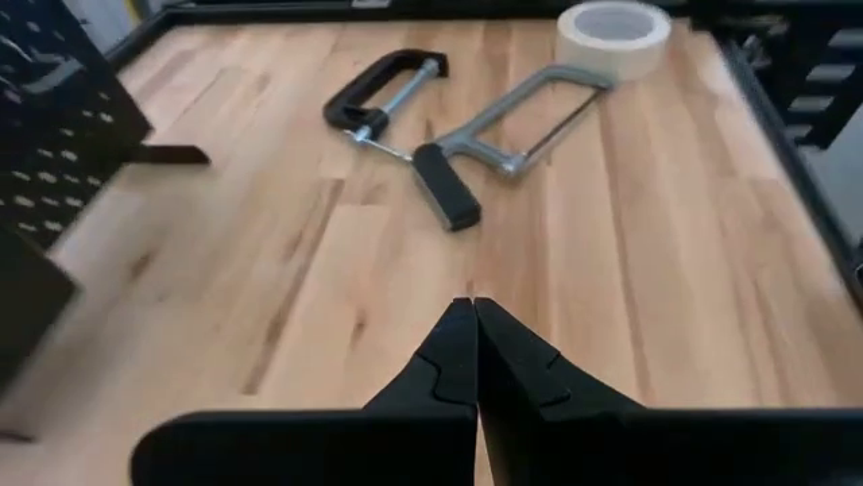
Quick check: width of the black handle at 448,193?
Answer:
1.1 in
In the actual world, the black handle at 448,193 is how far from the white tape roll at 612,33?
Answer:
11.9 in
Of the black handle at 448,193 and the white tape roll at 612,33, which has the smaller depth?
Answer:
The black handle
